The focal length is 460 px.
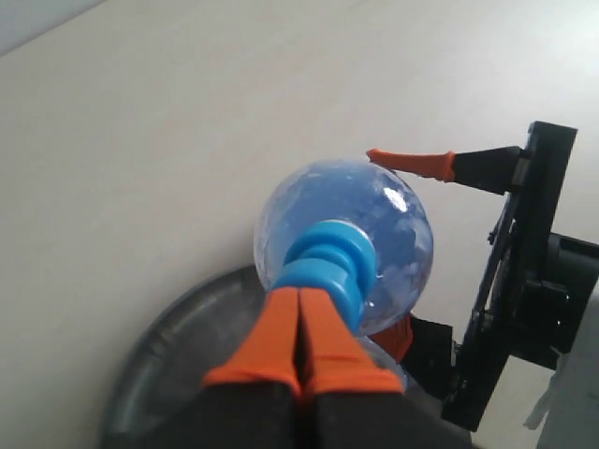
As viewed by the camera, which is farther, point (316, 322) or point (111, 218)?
point (111, 218)

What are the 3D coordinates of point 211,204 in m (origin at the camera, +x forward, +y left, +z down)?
(0.376, 0.071, 0.000)

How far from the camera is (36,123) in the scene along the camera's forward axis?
0.37m

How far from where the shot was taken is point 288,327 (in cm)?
9.4

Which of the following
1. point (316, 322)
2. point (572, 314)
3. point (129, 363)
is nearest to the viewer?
point (316, 322)

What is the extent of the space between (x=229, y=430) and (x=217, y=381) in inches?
0.57

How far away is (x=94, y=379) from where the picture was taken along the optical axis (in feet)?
1.05

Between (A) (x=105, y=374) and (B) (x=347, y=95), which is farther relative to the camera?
(B) (x=347, y=95)

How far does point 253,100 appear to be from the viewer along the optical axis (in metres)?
0.41

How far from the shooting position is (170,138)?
1.273 feet

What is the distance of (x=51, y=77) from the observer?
386mm

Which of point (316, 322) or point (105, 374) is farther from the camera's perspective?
point (105, 374)

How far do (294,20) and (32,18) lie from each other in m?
0.23

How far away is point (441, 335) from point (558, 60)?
0.38m

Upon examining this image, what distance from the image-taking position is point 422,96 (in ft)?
1.47

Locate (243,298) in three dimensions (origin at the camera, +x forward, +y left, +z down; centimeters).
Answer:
(34.5, 4.1, 7.1)

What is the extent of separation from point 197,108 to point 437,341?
0.27 m

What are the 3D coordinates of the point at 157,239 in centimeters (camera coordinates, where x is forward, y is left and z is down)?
(35.9, 10.9, 2.8)

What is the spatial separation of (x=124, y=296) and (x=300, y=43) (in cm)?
27.7

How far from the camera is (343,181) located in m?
0.18

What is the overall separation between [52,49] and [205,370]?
0.29 m

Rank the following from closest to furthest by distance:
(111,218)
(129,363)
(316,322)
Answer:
1. (316,322)
2. (129,363)
3. (111,218)

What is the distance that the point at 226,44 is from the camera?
0.43 meters
